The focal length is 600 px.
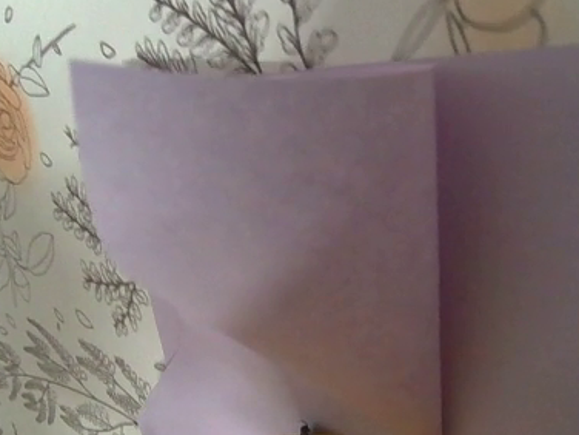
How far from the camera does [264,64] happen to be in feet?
0.26

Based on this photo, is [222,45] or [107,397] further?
[107,397]

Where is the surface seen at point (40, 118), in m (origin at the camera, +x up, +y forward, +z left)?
(0.021, 0.127, 0.052)

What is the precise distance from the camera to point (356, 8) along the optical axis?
68 millimetres

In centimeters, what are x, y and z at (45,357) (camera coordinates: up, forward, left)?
(-3.8, 16.1, 6.6)

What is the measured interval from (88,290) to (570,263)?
0.10 meters

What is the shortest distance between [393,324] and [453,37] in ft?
0.11

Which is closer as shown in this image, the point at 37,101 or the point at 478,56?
the point at 478,56

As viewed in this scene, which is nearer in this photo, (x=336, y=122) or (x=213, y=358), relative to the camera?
(x=336, y=122)

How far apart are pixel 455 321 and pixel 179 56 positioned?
2.17 inches

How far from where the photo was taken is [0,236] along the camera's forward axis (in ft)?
0.53

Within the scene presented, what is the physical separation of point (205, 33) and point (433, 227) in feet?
0.14

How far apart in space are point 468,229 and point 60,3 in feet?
0.28

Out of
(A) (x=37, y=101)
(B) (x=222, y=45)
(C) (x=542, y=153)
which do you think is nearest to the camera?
(C) (x=542, y=153)

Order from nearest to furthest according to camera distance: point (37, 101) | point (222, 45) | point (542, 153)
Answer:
point (542, 153) < point (222, 45) < point (37, 101)

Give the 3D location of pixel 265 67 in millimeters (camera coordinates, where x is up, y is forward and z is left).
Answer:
(20, 79, 3)

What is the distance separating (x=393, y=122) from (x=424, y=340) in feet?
0.09

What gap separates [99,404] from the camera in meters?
0.15

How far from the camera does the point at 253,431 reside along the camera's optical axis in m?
0.10

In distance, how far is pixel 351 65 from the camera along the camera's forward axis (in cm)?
7.0

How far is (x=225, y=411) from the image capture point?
4.04 inches

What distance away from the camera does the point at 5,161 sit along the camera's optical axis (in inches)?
5.72

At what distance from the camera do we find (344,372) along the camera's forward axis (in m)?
0.08
